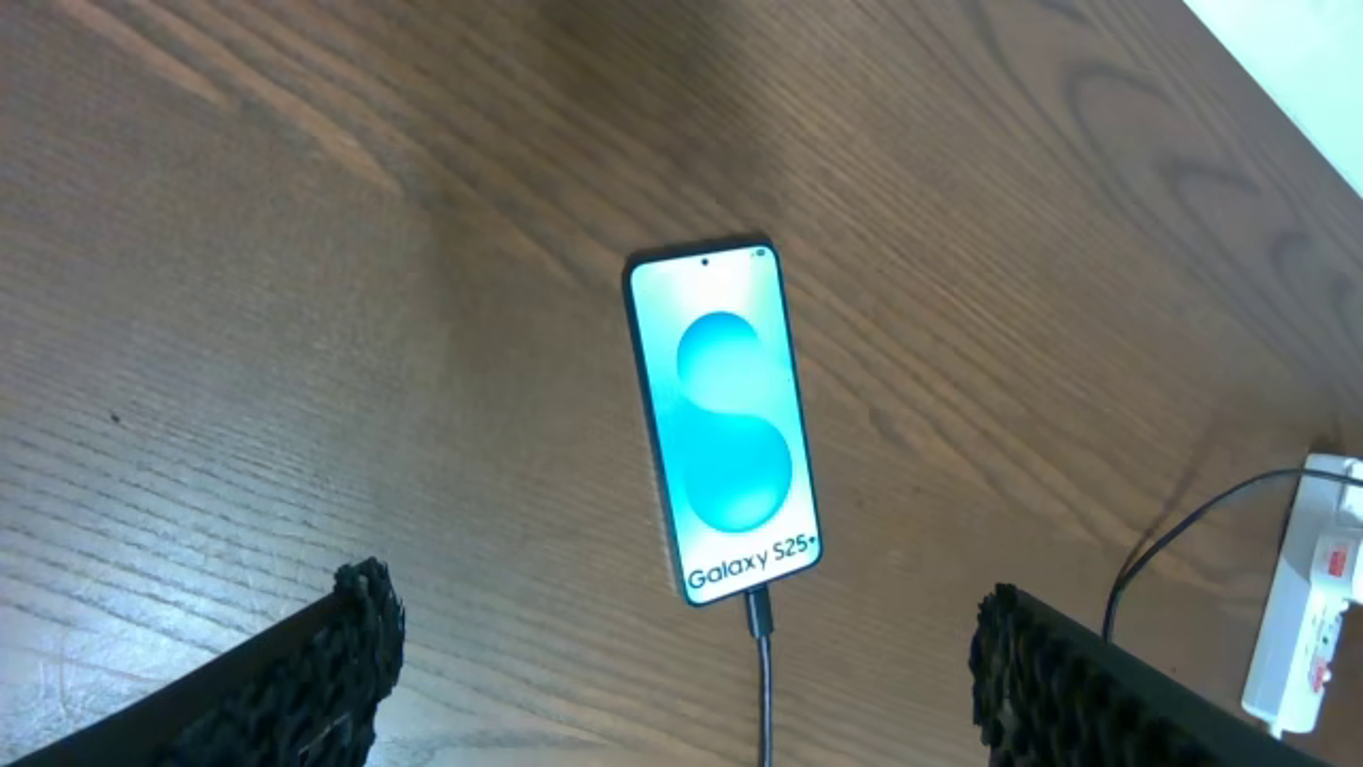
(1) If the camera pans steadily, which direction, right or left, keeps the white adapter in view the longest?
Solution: Right.
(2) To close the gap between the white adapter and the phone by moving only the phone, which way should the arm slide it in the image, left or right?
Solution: Right.
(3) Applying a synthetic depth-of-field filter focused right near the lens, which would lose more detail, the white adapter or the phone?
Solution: The white adapter.
